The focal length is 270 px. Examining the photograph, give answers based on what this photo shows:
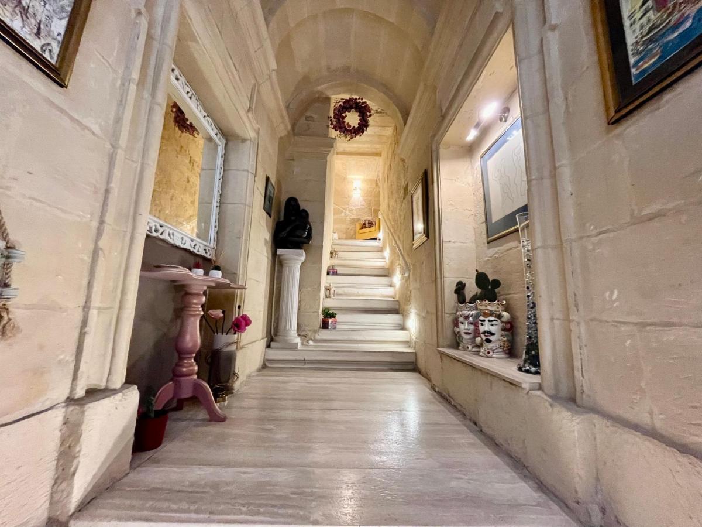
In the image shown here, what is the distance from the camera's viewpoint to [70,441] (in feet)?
2.63

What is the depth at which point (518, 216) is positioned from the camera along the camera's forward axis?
146 cm

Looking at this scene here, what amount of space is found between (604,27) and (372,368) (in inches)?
103

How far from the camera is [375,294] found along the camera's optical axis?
166 inches

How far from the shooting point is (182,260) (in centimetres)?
170

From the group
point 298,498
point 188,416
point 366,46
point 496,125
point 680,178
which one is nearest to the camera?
point 680,178

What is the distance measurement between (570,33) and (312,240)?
2.91 metres

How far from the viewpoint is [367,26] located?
2.81 meters

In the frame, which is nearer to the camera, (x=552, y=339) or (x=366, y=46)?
(x=552, y=339)

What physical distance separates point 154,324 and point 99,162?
92 cm

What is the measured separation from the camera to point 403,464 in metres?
1.09

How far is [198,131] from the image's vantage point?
6.59 ft

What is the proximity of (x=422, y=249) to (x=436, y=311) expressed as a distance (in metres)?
0.70

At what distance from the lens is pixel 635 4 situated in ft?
2.57

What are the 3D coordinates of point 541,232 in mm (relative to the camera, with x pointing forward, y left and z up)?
(1045, -736, 119)

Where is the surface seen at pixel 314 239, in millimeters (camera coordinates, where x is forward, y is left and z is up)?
(3543, 479, 311)

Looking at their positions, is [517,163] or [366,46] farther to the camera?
[366,46]

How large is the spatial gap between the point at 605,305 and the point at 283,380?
213cm

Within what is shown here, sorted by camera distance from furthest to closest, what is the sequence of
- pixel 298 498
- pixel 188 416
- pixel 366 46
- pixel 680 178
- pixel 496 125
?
pixel 366 46
pixel 496 125
pixel 188 416
pixel 298 498
pixel 680 178

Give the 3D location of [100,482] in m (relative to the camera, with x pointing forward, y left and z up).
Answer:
(0.88, 0.81, -0.71)

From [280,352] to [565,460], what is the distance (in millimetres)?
2369

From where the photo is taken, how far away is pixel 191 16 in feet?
4.49

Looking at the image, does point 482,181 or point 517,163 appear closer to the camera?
point 517,163
